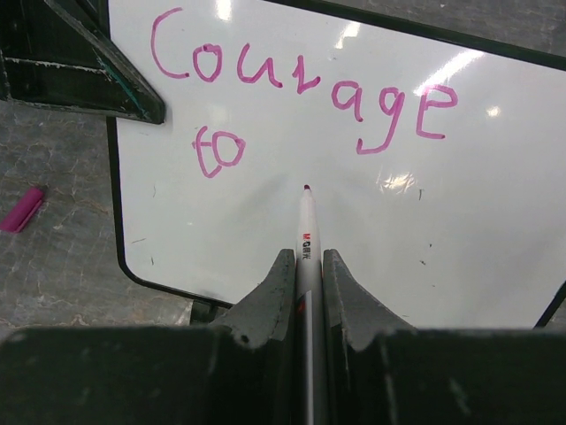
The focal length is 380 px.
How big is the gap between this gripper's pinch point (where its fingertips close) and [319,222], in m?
0.093

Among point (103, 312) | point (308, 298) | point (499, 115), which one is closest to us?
point (308, 298)

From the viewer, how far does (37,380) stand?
0.109ft

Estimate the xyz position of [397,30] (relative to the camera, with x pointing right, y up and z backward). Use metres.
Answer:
(0.057, 0.090, -0.184)

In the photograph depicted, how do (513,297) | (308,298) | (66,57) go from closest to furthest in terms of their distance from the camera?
(308,298) → (66,57) → (513,297)

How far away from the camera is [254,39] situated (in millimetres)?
200

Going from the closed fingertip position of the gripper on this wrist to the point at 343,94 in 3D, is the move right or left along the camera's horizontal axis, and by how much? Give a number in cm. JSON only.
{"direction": "right", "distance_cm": 2.1}

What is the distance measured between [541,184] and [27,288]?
0.374 metres

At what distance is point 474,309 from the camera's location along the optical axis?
0.811 ft

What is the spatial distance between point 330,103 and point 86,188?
9.68 inches

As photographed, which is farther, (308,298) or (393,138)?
(393,138)

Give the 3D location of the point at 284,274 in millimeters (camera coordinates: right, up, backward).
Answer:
(1, -18, -115)

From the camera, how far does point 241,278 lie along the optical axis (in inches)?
10.77

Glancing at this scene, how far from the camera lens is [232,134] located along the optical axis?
8.90 inches

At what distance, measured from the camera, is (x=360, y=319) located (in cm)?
8.1

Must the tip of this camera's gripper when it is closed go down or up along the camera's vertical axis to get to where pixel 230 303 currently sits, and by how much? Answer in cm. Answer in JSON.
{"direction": "down", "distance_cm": 4.9}

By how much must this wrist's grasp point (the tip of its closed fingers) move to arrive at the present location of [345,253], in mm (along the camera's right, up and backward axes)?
(29, -9, -98)

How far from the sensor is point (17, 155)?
1.183ft

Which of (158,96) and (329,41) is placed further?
(158,96)

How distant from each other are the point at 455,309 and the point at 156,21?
0.251 m

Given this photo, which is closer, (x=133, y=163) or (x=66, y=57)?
(x=66, y=57)

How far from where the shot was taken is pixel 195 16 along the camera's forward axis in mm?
201

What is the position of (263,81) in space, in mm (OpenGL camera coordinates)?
(-10, 71, -209)

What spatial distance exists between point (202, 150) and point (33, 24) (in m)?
0.105

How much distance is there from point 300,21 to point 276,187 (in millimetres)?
93

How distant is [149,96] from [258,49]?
0.218ft

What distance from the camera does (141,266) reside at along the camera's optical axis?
28.9 cm
